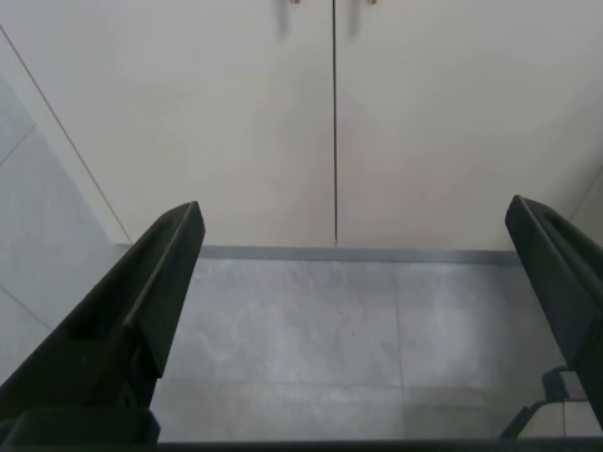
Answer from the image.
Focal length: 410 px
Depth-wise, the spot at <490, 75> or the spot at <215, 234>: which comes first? The nearer to the camera, of the spot at <490, 75> and the spot at <215, 234>, is the spot at <490, 75>.
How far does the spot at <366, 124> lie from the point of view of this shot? The camera is separated from the spot at <366, 124> by 556 millimeters.
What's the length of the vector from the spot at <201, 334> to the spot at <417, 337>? As the crow flies, the spot at <201, 334> to the spot at <417, 337> is 392 millimeters.
